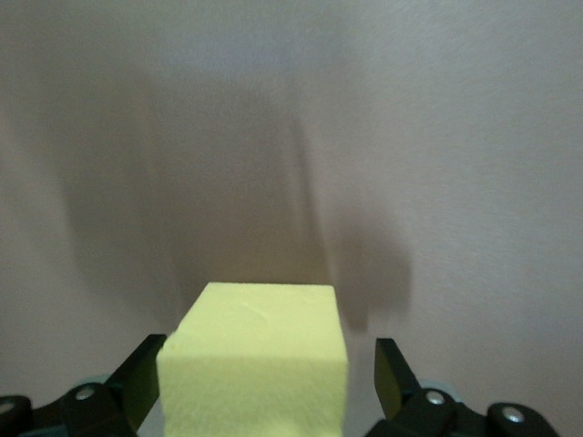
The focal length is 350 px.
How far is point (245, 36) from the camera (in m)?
0.15
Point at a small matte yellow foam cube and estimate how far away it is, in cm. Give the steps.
Position in the image: (253, 363)
Edges: (158, 360), (346, 360)
Size in pixels = 346 - 158 = 188 px
True size ≈ 5.6 cm
Distance = focal length * true size / size in pixels = 350 * 5.6 / 188 = 10.4 cm
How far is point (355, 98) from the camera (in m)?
0.15
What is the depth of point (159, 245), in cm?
17.5
